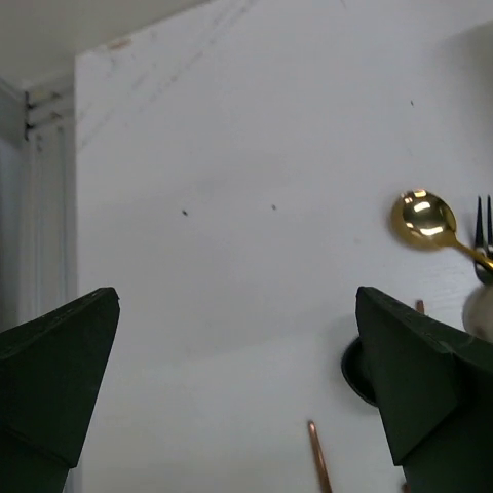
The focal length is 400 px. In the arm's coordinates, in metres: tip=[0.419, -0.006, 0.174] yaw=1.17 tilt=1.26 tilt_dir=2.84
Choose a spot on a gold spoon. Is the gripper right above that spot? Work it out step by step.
Gold spoon: pixel (423, 220)
Spot straight below the gripper: (305, 347)
Offset right in the picture ≈ 0.090 m
Offset up in the picture ≈ 0.079 m
Picture right, in the arm's axes = (cos(yaw), sin(yaw)) = (cos(1.17), sin(1.17)) = (0.390, 0.921)
Picture up, in the arm's axes = (-sin(yaw), cos(yaw)) = (-0.921, 0.390)
Move = offset right × picture right + offset up × picture up = 0.090 × (0.390, 0.921) + 0.079 × (-0.921, 0.390) = (-0.038, 0.114) m
New position = tip + move = (0.419, -0.006) + (-0.038, 0.114) = (0.381, 0.108) m
Length of the move = √((-0.038)² + 0.114²) = 0.120 m
Lined up (within 0.02 m)? 0.120 ≥ 0.02, so no
